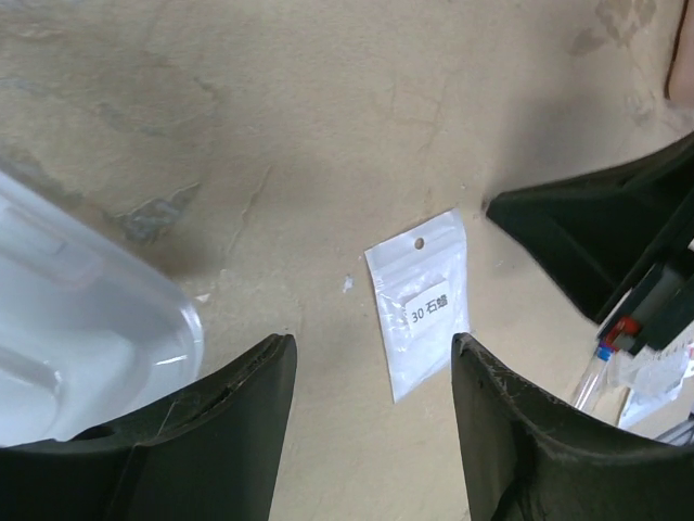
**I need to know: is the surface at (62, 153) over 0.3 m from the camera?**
No.

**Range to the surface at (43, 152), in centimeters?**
The surface at (43, 152) sits about 13.8 cm away.

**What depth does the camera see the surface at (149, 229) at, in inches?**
The camera is 6.2 in from the surface at (149, 229).

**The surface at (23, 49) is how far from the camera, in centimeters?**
12.9 cm, roughly.

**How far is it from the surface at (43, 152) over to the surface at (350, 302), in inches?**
Around 4.9 in.

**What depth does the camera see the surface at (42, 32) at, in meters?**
Approximately 0.130 m.

